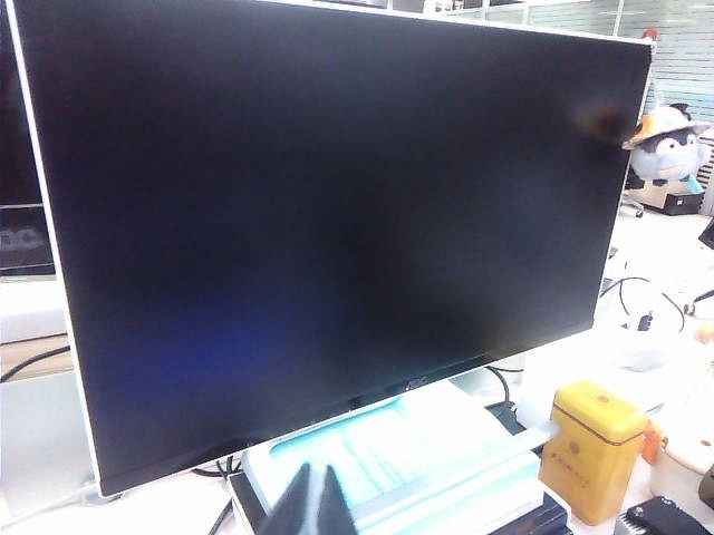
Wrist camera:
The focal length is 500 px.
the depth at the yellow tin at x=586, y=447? 0.534 metres
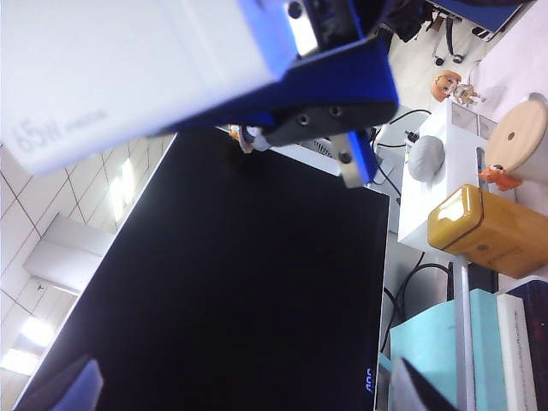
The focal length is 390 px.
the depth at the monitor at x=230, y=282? 0.424 metres
